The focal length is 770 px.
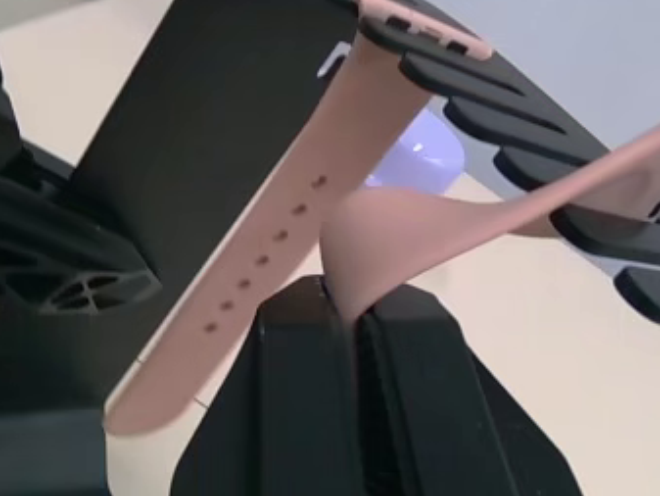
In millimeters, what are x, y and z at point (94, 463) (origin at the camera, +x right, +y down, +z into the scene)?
(-68, 63, 218)

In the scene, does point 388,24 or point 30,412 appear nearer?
point 388,24

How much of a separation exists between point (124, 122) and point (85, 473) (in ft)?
0.38

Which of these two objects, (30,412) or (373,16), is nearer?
(373,16)

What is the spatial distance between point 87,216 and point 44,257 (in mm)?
17

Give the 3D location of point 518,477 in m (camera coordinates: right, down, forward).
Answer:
(0.015, 0.019, 0.066)

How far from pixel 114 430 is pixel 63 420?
1.9 centimetres

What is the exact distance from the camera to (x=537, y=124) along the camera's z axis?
135 mm

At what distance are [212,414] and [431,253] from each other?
31 mm

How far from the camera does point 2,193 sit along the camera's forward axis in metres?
0.13

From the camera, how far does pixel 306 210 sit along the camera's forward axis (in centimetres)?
17.2

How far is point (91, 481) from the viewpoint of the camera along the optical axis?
0.712 feet

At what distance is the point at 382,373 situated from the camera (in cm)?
7.1

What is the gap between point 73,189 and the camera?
15.6cm

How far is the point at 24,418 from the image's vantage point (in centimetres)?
21.0

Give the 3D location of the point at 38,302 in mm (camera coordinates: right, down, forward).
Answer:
(-59, 11, 152)

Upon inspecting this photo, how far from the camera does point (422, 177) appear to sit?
0.40 m

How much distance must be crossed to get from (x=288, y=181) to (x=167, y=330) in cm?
5.7

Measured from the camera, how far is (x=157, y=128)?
0.494 ft

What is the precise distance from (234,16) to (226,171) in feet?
0.11
